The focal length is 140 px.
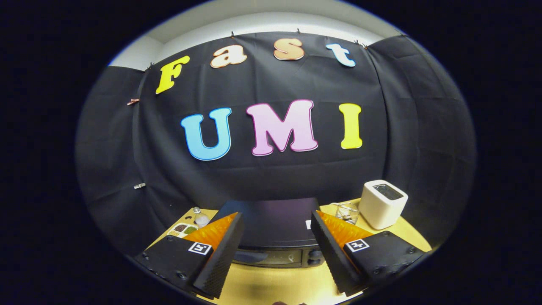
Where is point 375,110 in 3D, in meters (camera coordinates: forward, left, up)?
(0.707, -0.690, 0.376)

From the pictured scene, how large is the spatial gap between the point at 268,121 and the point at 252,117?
90mm

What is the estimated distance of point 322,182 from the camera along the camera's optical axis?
2.601 feet

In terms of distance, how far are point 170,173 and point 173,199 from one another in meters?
0.21

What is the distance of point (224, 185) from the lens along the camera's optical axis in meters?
0.77

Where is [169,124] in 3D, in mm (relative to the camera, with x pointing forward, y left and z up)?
(663, 667, 246)

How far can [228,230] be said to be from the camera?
9.8 cm

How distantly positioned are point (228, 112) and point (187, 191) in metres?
0.61

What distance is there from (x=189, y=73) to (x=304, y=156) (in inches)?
37.75

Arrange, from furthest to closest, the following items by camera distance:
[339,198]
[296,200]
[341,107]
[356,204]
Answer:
[339,198]
[341,107]
[356,204]
[296,200]

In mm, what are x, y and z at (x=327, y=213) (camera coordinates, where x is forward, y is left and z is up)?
(592, -254, -307)

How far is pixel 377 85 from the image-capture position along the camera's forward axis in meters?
0.65

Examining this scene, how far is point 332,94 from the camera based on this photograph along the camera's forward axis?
2.270 ft

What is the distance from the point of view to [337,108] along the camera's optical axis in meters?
0.71

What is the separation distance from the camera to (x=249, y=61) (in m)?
0.62

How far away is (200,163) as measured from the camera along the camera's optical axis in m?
0.74

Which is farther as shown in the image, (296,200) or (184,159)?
(184,159)

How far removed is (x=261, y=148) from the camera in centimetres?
74.8

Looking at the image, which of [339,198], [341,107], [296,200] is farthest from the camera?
[339,198]

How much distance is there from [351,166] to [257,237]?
0.74 metres

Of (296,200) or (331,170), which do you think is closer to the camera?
(296,200)

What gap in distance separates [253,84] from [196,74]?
0.40 metres

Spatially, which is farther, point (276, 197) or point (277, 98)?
point (276, 197)
